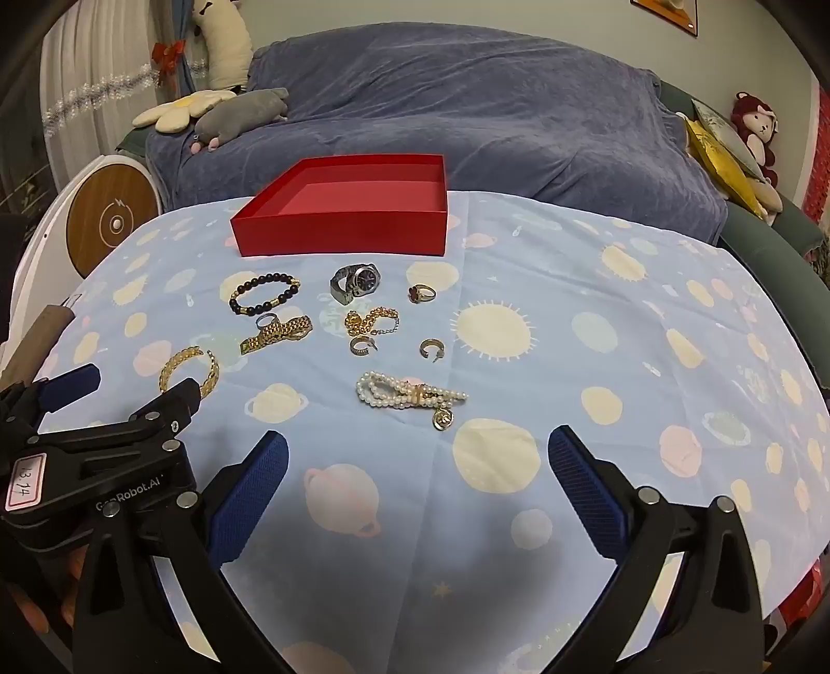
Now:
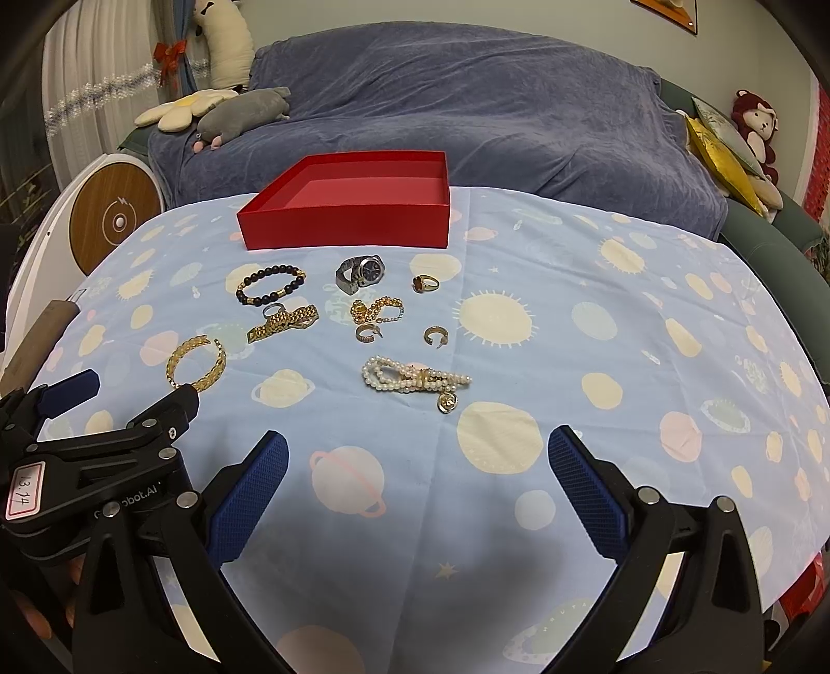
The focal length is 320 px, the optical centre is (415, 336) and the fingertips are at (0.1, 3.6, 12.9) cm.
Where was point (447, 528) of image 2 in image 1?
[443, 547]
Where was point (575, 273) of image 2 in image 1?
[575, 281]
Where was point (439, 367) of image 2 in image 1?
[435, 383]
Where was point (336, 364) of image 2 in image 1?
[330, 378]
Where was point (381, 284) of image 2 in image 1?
[376, 294]
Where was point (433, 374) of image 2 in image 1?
[429, 390]
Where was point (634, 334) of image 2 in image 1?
[635, 345]
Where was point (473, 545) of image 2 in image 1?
[469, 564]
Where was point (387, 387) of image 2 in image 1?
[382, 403]
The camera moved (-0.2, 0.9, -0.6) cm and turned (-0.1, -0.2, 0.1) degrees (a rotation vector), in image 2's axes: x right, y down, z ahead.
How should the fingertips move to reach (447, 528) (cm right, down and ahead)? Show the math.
Same point in image 1: (443, 547)
Lens distortion: too large to triangulate
Depth ≈ 14.5 cm
Right of the camera ≈ 1.7 cm
Down from the camera ≈ 10.0 cm
Offset = (right, down, depth) - fingertips = (1.7, 10.0, 14.5) - (0.1, 3.6, 12.9) = (1.6, 6.4, 1.6) cm
If I closed now, would that point be between the fingertips? no
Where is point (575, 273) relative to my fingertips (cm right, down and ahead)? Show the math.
Same point in image 1: (575, 281)
Lens distortion: too large to triangulate
Depth ≈ 29.9 cm
Right of the camera ≈ 16.6 cm
Down from the camera ≈ -6.6 cm
Offset = (right, down, depth) - fingertips = (16.6, -6.6, 29.9) - (0.1, 3.6, 12.9) = (16.5, -10.2, 17.0) cm
If I closed now, would that point be between the fingertips? no
